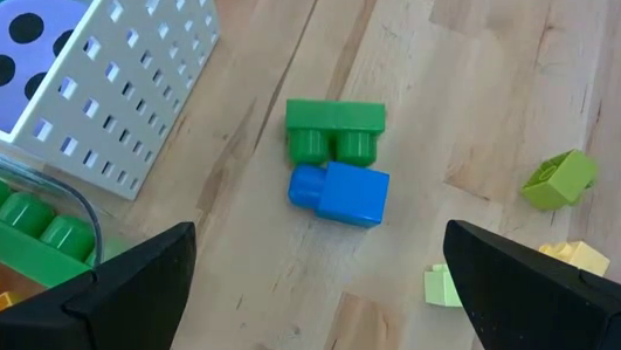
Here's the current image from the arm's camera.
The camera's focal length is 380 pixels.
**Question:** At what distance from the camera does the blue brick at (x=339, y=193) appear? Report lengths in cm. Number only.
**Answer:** 23.1

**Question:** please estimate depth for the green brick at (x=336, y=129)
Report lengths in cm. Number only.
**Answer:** 24.1

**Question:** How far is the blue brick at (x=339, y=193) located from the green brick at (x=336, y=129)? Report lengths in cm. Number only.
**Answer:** 4.1

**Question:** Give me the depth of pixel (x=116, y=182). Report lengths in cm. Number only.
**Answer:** 21.5

